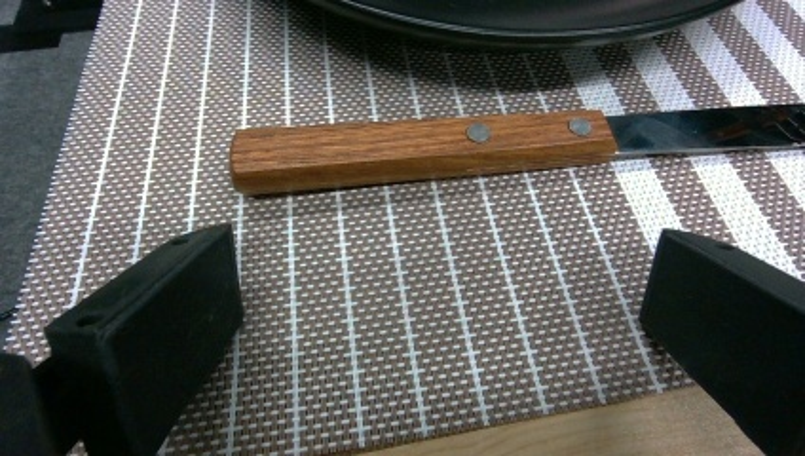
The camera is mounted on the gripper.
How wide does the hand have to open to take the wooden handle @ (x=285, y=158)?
0.6 inches
